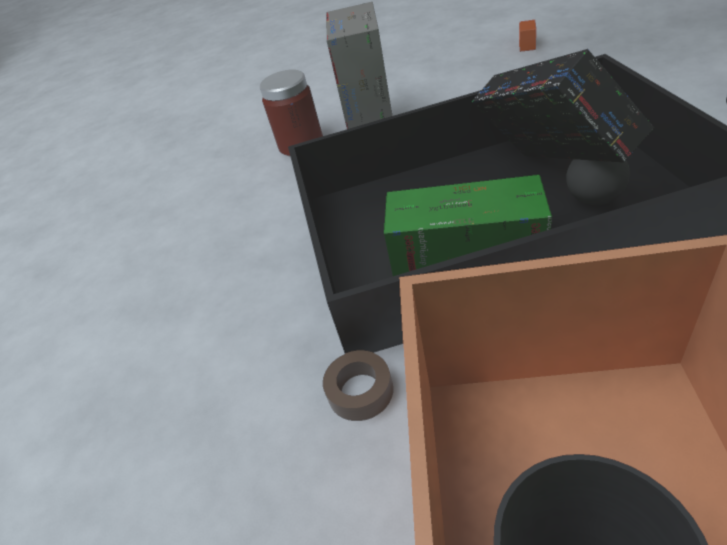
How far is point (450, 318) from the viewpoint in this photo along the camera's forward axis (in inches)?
13.93

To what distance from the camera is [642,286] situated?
33.1 centimetres

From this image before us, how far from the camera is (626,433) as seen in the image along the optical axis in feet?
1.165

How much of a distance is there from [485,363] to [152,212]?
1.641 ft

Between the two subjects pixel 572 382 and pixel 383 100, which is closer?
pixel 572 382

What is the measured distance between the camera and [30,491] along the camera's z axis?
0.413 meters

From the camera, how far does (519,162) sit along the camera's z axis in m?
0.607

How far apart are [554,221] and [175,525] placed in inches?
16.93

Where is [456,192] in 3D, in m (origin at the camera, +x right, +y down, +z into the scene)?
(0.086, -0.074, 0.479)

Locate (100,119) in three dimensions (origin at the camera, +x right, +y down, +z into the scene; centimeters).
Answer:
(-48.7, -28.4, 96.2)

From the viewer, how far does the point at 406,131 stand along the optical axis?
604mm

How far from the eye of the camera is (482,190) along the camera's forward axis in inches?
18.66

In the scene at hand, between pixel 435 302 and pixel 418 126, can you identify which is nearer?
pixel 435 302

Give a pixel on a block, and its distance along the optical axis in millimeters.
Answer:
[527,35], 806 millimeters

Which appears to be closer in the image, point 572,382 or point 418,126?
point 572,382

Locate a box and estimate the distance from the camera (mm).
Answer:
(461,219), 450 mm

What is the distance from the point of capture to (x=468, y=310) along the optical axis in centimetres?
34.8

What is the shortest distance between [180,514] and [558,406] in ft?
0.943

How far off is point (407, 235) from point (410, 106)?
374mm
